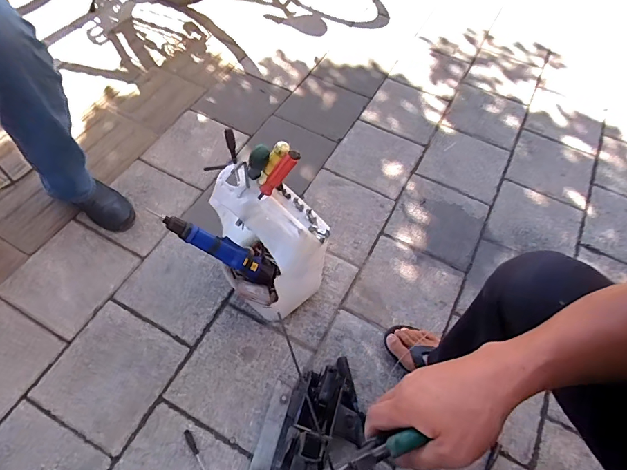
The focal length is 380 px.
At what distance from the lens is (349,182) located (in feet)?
3.761

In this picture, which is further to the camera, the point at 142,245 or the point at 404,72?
the point at 404,72

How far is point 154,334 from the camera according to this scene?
887mm

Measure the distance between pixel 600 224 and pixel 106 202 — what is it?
1367 millimetres

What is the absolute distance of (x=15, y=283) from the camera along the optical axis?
36.86 inches

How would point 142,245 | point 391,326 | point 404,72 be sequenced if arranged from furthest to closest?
point 404,72 → point 142,245 → point 391,326

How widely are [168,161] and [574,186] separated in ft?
4.040

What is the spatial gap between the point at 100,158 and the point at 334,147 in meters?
0.697

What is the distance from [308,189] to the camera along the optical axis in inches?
43.73

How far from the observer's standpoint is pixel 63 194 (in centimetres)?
93.7

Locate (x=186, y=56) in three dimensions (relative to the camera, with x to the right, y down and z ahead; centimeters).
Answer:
(-45.1, -63.7, 136.7)

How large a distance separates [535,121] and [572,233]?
1.481ft

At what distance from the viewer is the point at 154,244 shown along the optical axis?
3.308ft

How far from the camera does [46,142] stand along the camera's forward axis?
2.596 ft

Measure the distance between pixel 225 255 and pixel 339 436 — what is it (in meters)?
0.452

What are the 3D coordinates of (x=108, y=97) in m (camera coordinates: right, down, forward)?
(-0.670, -0.450, 1.251)

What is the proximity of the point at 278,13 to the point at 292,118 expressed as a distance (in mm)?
581

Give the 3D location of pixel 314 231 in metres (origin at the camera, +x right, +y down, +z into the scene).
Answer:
(0.001, -0.006, 0.707)

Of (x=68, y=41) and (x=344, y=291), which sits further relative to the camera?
(x=68, y=41)

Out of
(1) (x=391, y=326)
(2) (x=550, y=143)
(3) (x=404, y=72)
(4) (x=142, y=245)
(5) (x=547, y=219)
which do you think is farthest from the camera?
(3) (x=404, y=72)

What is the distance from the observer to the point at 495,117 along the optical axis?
4.317 ft

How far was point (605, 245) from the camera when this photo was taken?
1.074 meters

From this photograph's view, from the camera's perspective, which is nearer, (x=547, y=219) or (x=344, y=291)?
(x=344, y=291)
